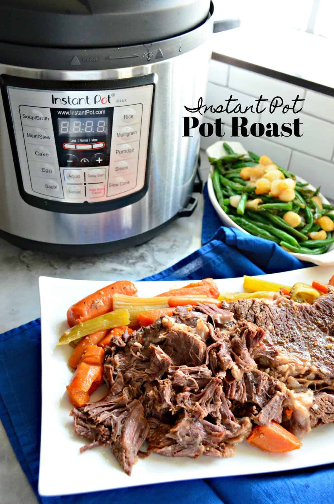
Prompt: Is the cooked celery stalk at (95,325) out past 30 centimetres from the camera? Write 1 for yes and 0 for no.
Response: 1

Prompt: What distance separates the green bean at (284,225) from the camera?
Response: 95.0 centimetres

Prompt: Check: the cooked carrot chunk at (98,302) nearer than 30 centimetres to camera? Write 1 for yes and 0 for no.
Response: 0

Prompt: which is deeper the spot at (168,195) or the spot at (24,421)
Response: the spot at (168,195)

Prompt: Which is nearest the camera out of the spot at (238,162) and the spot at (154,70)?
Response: the spot at (154,70)

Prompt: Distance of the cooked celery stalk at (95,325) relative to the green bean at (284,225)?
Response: 30.7 centimetres

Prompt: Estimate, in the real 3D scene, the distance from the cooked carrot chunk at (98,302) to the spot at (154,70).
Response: 24.9 centimetres

